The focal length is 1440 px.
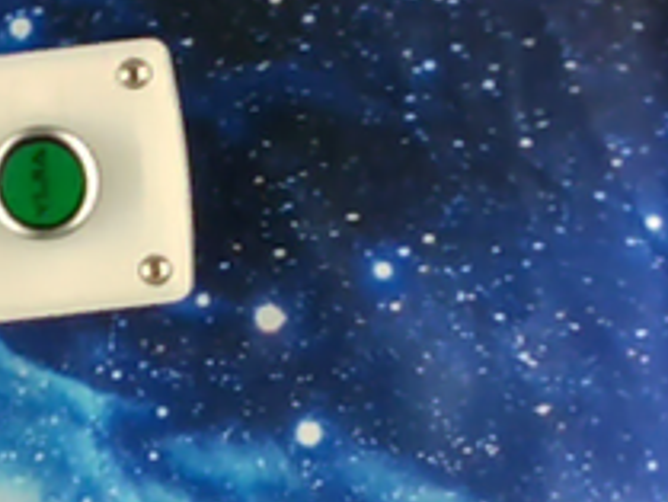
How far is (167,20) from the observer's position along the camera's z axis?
44.8 cm

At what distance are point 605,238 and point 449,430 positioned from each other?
0.078 meters

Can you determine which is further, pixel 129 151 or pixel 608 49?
pixel 608 49

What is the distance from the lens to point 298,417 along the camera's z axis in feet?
1.498

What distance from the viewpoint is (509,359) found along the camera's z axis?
0.468 m

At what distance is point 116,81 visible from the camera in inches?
14.65

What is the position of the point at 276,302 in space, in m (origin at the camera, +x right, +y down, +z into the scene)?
(-0.018, 0.016, 0.455)

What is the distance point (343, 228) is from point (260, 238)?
0.026 m

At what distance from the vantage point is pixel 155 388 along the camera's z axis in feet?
1.469

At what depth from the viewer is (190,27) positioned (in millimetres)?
449

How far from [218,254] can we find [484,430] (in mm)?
100

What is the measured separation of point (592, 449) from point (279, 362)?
0.337ft

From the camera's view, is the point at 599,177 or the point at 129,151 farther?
the point at 599,177

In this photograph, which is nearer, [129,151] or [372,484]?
[129,151]

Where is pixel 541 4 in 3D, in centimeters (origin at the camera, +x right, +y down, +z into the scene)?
(6.4, -7.7, 46.7)

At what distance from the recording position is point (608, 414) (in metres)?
0.474

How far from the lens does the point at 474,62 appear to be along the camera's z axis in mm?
464

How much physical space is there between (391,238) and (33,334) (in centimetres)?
11.6

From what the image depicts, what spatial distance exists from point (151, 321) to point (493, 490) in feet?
0.395

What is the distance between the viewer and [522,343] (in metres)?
0.468

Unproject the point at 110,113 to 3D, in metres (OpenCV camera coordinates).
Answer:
(-0.058, -0.036, 0.372)
